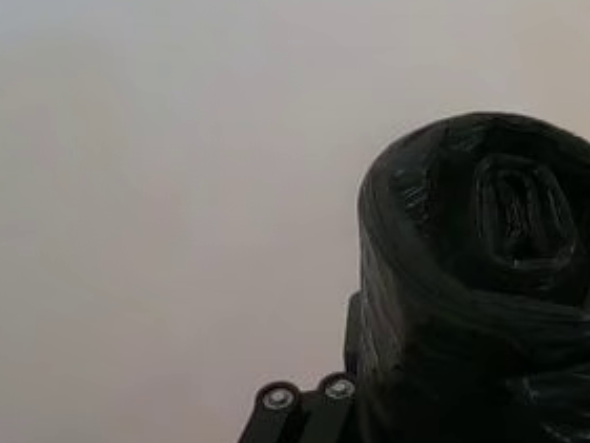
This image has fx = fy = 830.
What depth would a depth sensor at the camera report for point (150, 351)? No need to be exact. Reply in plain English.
28 centimeters from the camera.
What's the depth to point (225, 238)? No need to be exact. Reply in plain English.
29 centimeters, roughly.
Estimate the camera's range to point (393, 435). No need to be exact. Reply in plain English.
That's 14 centimeters.
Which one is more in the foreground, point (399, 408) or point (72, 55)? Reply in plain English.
I'd say point (399, 408).
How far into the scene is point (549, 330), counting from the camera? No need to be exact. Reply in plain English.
11 centimeters or so.
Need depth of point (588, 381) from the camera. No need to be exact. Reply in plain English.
Close to 12 centimeters.
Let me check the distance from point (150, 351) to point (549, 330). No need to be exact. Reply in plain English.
approx 19 centimeters
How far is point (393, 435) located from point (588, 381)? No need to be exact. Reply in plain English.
They're about 4 centimeters apart.
